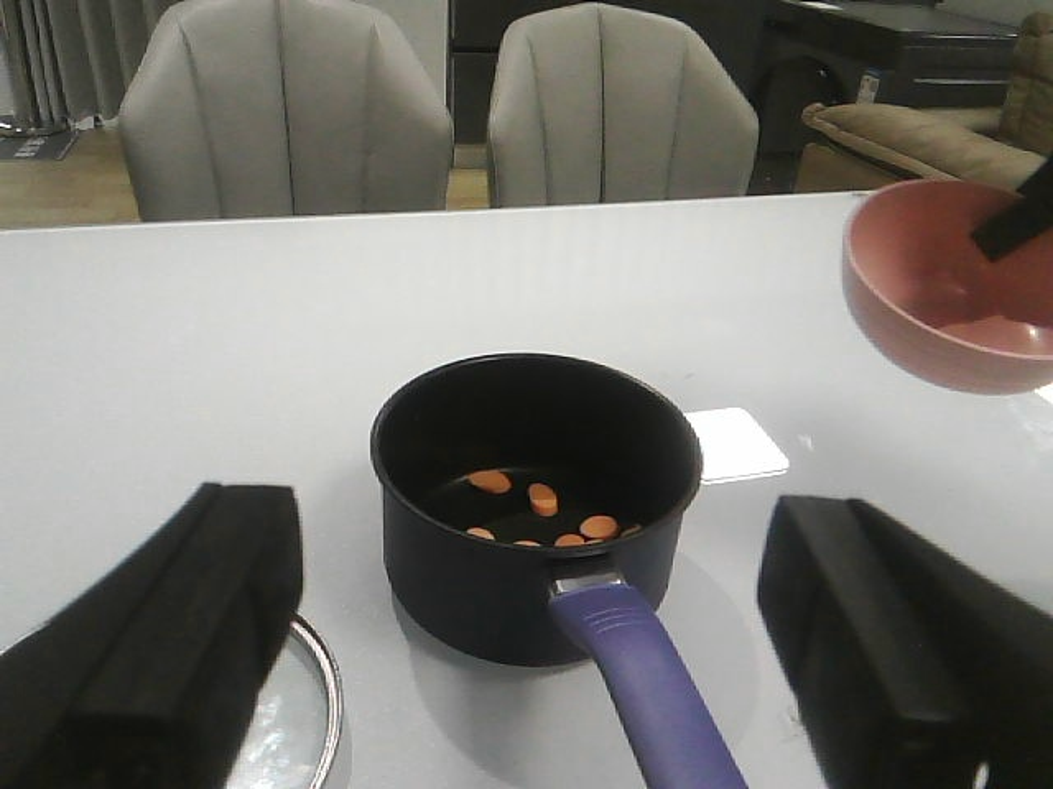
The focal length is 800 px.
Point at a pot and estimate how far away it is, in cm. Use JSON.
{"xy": [565, 423], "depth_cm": 49.6}
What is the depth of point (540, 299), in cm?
75.3
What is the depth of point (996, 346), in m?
0.430
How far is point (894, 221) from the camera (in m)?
0.437
